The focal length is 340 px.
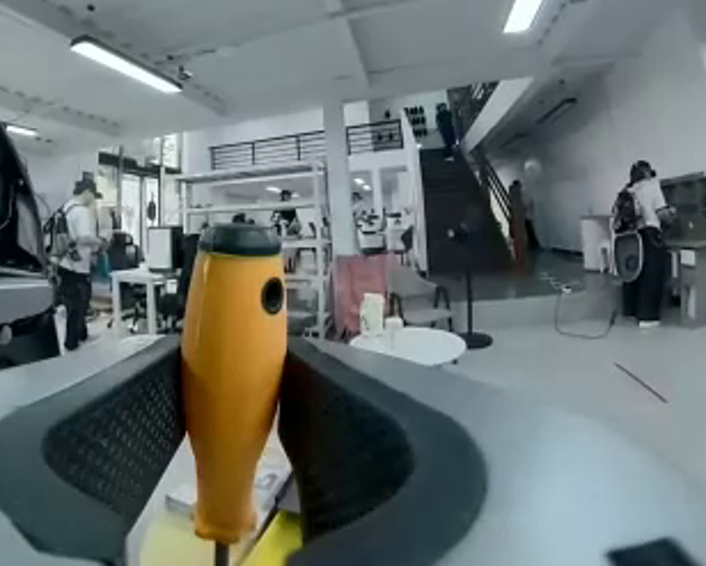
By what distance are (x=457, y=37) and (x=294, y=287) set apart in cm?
295.6

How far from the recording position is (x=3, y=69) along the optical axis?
6.218 ft

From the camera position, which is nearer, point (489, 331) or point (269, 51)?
point (269, 51)

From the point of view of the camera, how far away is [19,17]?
1.133 meters

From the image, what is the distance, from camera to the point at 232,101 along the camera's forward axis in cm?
393.3

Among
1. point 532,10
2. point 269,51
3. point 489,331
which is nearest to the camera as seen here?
point 532,10

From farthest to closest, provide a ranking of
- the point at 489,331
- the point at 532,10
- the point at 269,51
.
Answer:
the point at 489,331, the point at 269,51, the point at 532,10

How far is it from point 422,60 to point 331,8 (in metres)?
1.765

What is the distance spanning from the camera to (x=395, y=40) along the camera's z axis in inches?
113.39

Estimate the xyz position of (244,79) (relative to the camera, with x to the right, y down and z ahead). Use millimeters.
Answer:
(-1116, -2244, 3287)

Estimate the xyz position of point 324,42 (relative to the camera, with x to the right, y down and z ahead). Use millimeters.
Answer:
(-141, -2187, 2755)

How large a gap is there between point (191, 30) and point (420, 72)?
100.52 inches

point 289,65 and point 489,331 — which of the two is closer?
point 289,65

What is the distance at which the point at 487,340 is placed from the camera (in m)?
3.443

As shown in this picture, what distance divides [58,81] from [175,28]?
73.99 inches

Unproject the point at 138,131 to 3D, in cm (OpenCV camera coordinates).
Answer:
(-307.0, -211.9, 407.5)

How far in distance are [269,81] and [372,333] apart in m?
3.231

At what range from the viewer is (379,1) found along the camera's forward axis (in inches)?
86.32

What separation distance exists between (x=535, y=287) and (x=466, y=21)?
9.584 ft

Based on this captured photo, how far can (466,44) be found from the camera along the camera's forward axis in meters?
3.116

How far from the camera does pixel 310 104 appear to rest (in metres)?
3.819

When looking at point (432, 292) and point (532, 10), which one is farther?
point (432, 292)

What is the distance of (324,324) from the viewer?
3.760 m
